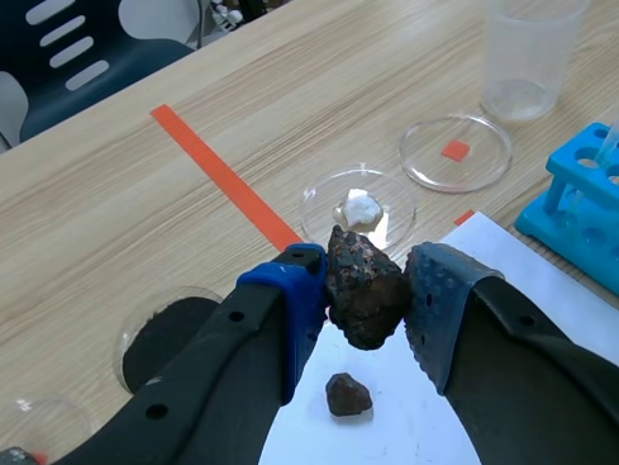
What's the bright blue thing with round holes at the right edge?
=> A test tube rack
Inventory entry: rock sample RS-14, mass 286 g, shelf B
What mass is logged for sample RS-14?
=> 286 g
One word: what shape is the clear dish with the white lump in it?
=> Round
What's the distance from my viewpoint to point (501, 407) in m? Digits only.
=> 0.098
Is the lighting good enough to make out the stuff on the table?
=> Yes, the scene is brightly lit and the items on the table are easy to make out.
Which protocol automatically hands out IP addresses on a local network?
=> DHCP
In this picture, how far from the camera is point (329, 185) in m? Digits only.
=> 0.425
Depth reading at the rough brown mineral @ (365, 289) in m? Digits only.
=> 0.135
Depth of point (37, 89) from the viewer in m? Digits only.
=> 1.118
